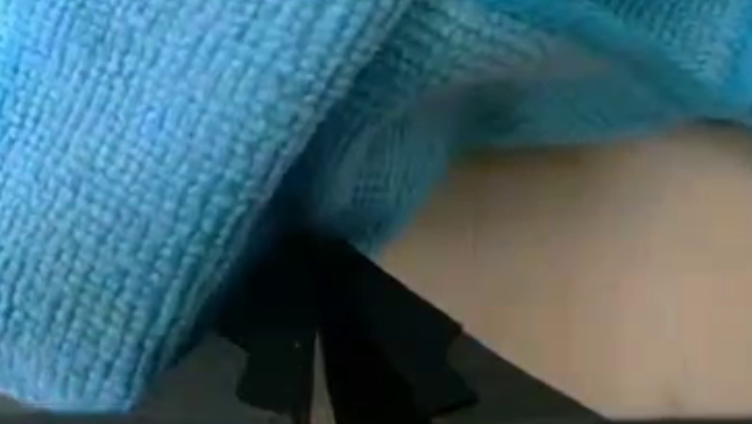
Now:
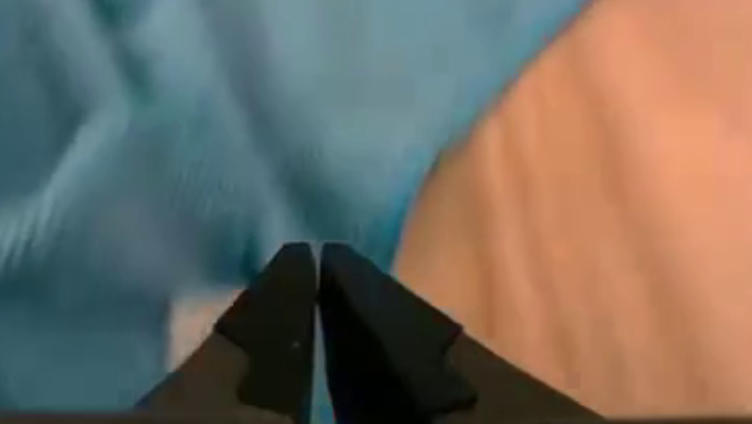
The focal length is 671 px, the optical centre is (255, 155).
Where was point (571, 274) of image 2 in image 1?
out of view
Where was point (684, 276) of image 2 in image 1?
out of view
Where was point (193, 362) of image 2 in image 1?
on the gripper
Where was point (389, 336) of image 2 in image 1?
on the gripper
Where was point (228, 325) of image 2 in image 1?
on the gripper
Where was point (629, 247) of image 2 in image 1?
out of view
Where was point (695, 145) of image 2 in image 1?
out of view
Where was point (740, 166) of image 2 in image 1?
out of view
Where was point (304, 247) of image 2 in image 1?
on the gripper
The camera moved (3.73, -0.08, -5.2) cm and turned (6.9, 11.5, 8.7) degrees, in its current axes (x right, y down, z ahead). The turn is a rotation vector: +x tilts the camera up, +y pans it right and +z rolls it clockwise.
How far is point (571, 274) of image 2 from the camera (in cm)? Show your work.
Match in image 1: out of view, so can't triangulate
Depth ≈ 15.6 cm
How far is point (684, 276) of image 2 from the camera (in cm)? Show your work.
Match in image 1: out of view, so can't triangulate
Depth ≈ 15.9 cm
